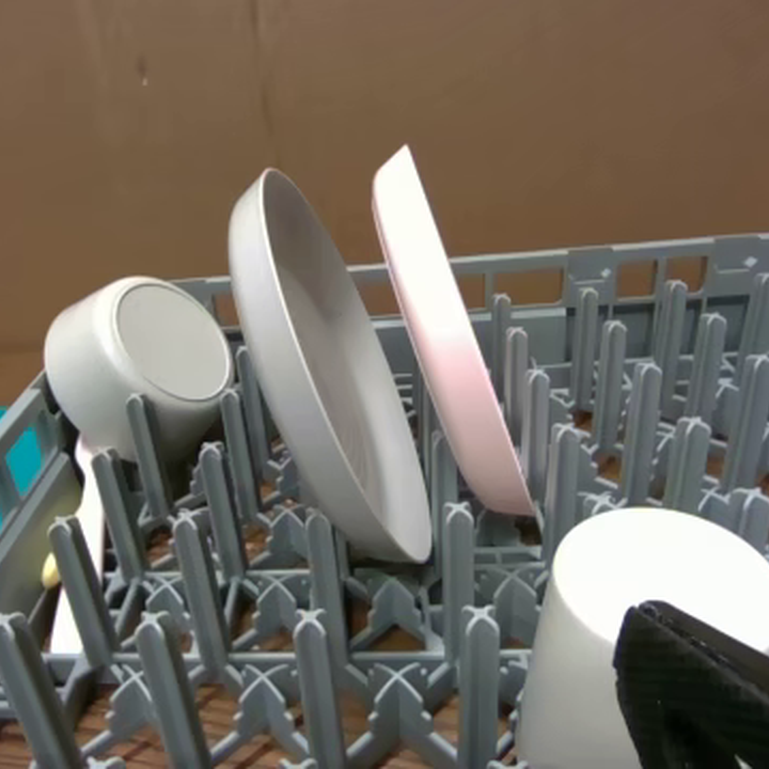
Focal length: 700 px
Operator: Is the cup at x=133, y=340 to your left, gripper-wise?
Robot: Yes.
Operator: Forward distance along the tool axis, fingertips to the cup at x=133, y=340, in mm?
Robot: Looks like 287 mm.
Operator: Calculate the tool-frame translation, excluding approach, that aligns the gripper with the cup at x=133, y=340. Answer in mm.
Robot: It's 89 mm left and 68 mm down.
